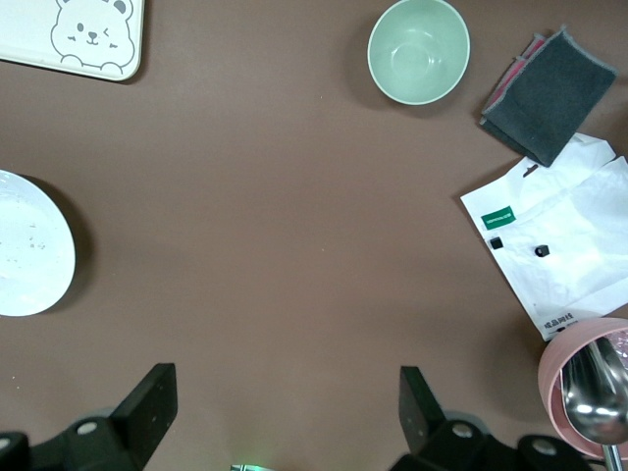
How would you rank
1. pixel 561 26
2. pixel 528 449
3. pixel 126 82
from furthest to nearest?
pixel 126 82, pixel 561 26, pixel 528 449

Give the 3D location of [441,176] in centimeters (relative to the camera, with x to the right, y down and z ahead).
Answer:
(17.4, -8.6, 53.2)

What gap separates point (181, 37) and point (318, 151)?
0.786 feet

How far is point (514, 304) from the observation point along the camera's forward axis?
1.864ft

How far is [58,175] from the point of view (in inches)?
22.10

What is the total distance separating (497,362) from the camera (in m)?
0.590

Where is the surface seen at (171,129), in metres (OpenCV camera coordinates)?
(-0.206, -0.153, 0.537)

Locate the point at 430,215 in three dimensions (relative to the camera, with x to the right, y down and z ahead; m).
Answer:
(0.163, -0.031, 0.545)

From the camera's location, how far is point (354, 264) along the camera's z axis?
1.861 ft

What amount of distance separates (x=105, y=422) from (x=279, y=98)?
47.8 cm

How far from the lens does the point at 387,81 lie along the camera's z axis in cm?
49.1

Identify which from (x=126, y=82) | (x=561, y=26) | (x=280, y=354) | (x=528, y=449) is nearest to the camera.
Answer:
(x=528, y=449)

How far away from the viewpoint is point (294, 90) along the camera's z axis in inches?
20.34

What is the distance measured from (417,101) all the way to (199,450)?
26.10 inches

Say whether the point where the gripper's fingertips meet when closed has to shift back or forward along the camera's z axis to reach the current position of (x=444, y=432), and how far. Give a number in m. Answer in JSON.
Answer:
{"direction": "back", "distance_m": 0.058}

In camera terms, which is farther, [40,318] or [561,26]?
[40,318]

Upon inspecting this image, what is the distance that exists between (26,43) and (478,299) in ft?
2.420

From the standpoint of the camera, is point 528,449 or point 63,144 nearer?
point 528,449

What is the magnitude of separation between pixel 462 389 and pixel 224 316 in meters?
0.397

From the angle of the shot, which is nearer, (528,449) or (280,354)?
(528,449)

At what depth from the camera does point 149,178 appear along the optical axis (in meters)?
0.555

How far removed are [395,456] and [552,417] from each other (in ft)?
0.847

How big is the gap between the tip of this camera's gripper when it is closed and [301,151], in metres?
0.412

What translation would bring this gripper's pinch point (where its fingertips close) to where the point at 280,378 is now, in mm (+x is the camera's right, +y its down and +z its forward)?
(-49, 170, 453)

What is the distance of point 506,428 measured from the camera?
0.615 metres

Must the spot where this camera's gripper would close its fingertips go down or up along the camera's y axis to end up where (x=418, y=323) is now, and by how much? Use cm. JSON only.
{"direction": "down", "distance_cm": 7.3}

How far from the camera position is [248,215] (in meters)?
0.559
